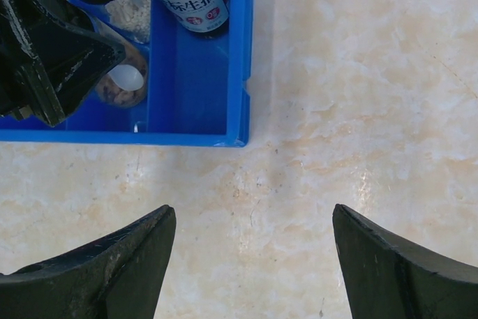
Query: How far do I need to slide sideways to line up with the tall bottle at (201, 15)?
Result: From here, 5.0 centimetres left.
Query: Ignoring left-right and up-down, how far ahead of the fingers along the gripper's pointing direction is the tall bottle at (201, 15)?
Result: Around 19.9 centimetres forward.
